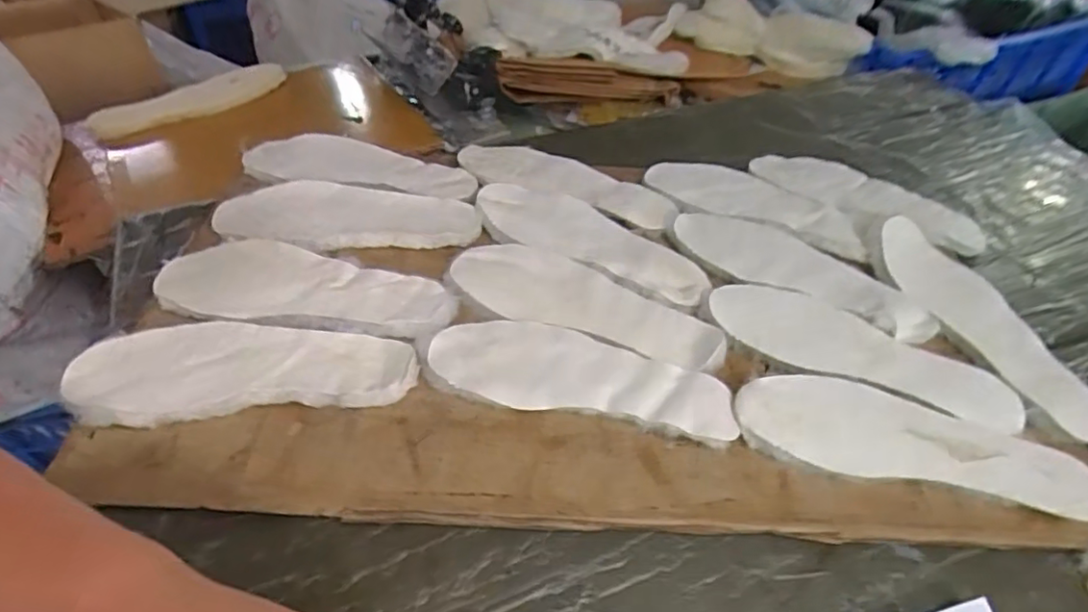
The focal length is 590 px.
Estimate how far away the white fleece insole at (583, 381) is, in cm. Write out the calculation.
Edges: (427, 349), (732, 405)
Real size ~ 27.0 cm
Apparent size = sqrt((732 - 427)**2 + (405 - 349)**2) = 310 px
Depth = focal length * real size / apparent size = 590 * 27.0 / 310 = 51.4 cm
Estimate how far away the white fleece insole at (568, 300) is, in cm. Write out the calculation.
Edges: (450, 264), (725, 340)
Real size ~ 28.2 cm
Apparent size = sqrt((725 - 450)**2 + (340 - 264)**2) = 285 px
Depth = focal length * real size / apparent size = 590 * 28.2 / 285 = 58.4 cm
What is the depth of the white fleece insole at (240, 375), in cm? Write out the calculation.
Edges: (60, 387), (414, 353)
Real size ~ 30.0 cm
Apparent size = sqrt((414 - 60)**2 + (387 - 353)**2) = 356 px
Depth = focal length * real size / apparent size = 590 * 30.0 / 356 = 49.7 cm
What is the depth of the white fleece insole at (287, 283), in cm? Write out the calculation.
Edges: (158, 272), (457, 301)
Real size ~ 29.0 cm
Apparent size = sqrt((457 - 158)**2 + (301 - 272)**2) = 300 px
Depth = focal length * real size / apparent size = 590 * 29.0 / 300 = 57.0 cm
